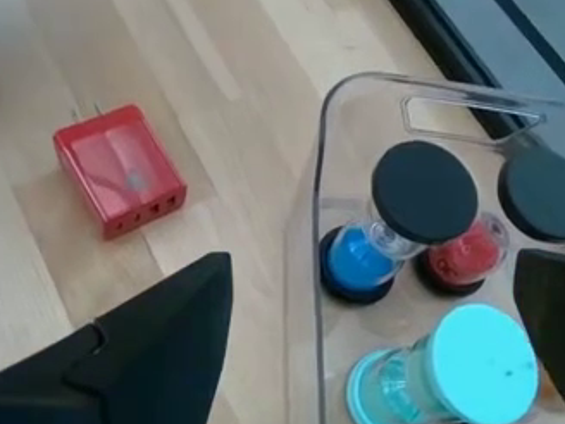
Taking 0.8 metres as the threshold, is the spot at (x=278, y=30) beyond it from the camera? Nope.
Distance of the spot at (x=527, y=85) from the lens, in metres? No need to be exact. 1.60 metres.
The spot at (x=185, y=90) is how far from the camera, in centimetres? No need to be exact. 34 centimetres from the camera.
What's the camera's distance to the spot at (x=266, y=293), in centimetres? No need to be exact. The spot at (x=266, y=293) sits about 30 centimetres away.
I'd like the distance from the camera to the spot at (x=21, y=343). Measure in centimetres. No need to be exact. About 27 centimetres from the camera.
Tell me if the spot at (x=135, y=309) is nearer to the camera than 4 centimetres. Nope.
